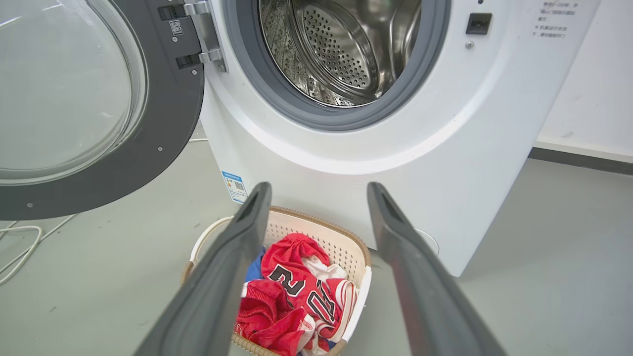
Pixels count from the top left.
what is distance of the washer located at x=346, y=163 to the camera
roughly 46 cm

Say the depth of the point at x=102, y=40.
roughly 32 cm

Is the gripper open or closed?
The gripper is open.

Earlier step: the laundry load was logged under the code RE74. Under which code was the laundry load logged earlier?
The laundry load was logged under the code RE74.

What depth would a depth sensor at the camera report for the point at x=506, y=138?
roughly 30 cm

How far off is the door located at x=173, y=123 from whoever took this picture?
roughly 44 cm

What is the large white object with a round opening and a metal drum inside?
It is a front-loading washing machine.

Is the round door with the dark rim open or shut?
Wide open

